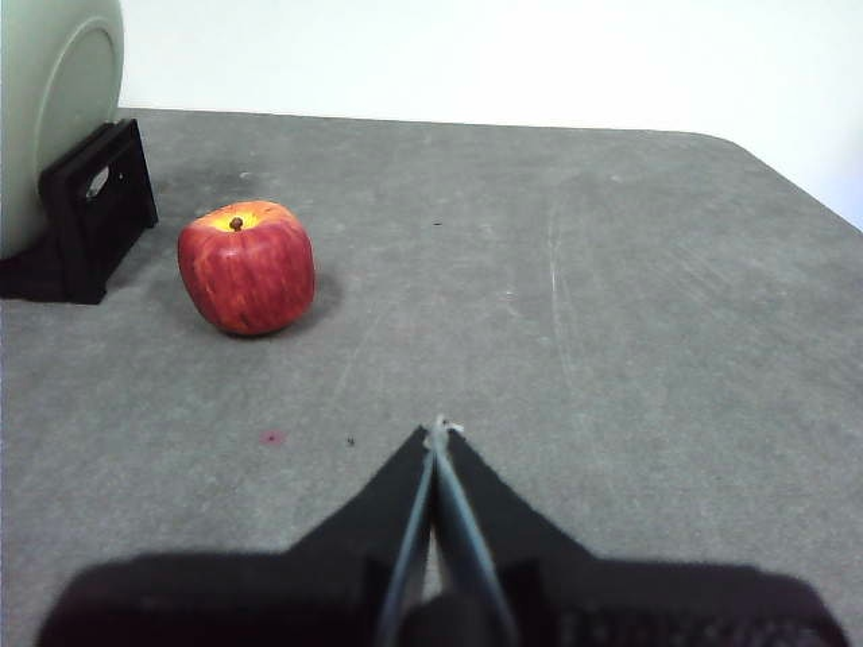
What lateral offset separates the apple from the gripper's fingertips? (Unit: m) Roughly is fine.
0.10 m to the left.

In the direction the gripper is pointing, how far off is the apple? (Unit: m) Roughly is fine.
0.19 m.

